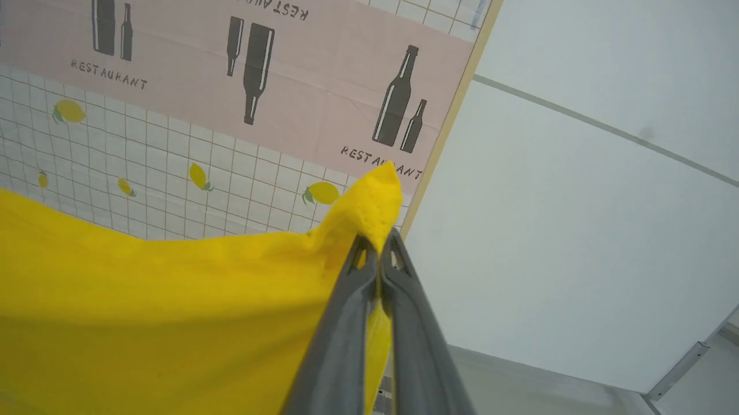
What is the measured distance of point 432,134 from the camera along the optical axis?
56.7cm

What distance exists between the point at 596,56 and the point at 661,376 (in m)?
1.164

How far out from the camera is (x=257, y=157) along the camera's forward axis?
60.7 cm

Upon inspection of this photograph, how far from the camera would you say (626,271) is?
2.751 feet

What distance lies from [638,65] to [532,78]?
24.3cm

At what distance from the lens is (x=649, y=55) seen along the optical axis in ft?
2.034

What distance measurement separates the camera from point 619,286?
85.8cm

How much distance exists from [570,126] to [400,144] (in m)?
0.455

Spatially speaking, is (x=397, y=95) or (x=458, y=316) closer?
(x=397, y=95)

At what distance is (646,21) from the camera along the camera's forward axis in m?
0.595

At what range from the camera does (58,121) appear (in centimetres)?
60.3

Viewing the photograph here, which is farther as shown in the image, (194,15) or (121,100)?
(121,100)

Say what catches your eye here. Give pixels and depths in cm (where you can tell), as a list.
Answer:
- metal rail (675, 368): 95.2 cm
- garment (172, 305)

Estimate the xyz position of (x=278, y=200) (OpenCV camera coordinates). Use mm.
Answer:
(-205, -13, 642)

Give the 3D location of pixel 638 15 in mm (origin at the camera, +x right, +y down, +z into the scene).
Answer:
(590, -423, 592)

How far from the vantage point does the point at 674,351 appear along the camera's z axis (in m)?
0.934

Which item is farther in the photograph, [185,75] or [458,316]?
[458,316]

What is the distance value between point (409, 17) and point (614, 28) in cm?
49.0
